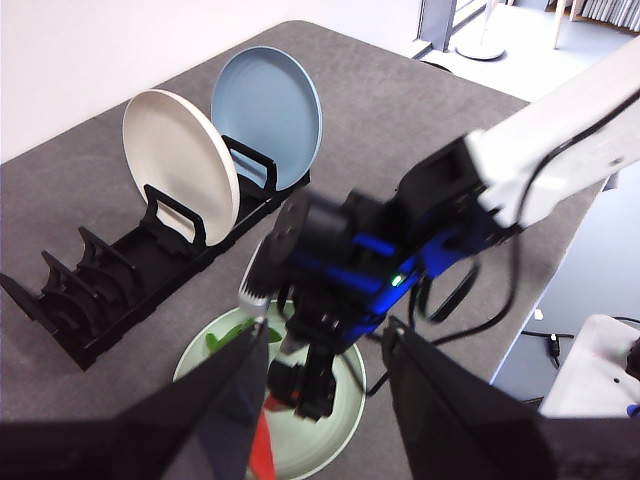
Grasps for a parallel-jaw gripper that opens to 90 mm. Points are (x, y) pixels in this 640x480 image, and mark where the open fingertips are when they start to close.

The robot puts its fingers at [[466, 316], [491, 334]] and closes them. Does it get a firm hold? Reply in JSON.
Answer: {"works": false, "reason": "misses"}

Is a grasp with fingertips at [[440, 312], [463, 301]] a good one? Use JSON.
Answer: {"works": false, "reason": "too_narrow"}

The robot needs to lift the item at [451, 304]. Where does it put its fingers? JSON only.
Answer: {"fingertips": [[442, 295], [466, 313]]}

